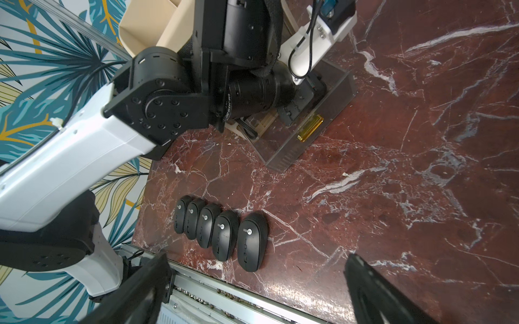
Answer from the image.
Question: Tell me how far into the scene the gold handle seen at 316,120 sits, measured from the camera.
A. 19.8 inches B. 11.8 inches
Answer: B

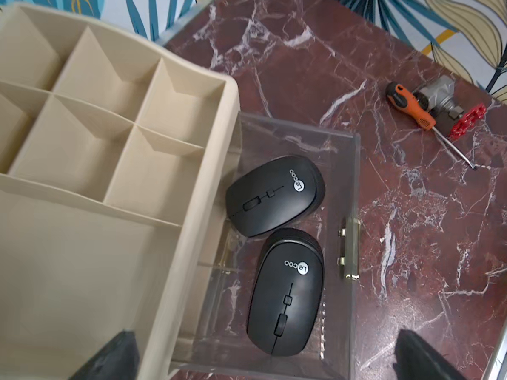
Question: Tell me how far into the scene the black mouse seen at 286,296 sits, measured from the camera.
A. 9.2 inches B. 17.4 inches C. 33.1 inches
Answer: A

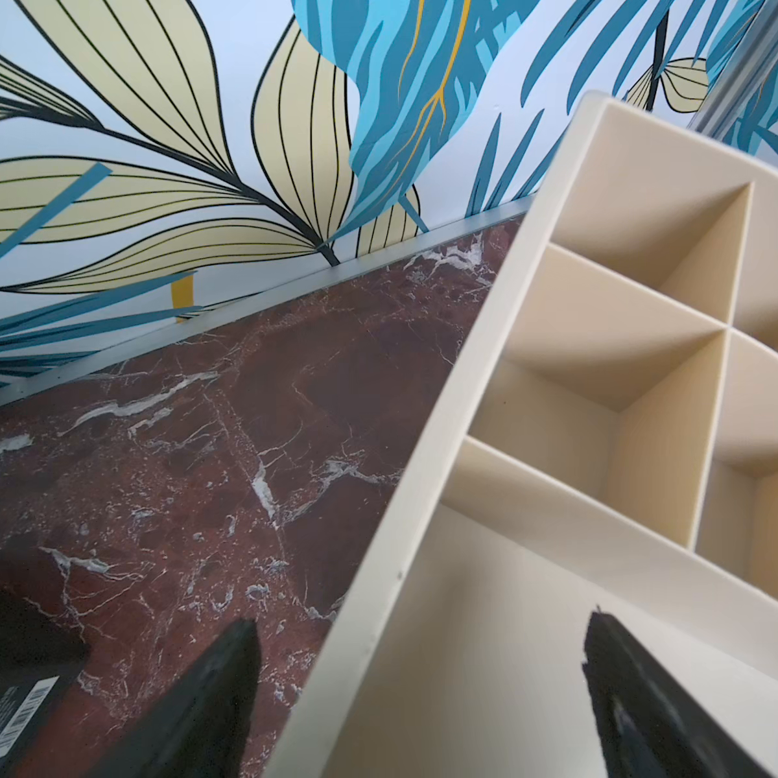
Question: Tell me how far into the scene the organiser seen at 760,360 sits, measured from the camera.
A. 4.8 inches B. 8.2 inches
Answer: A

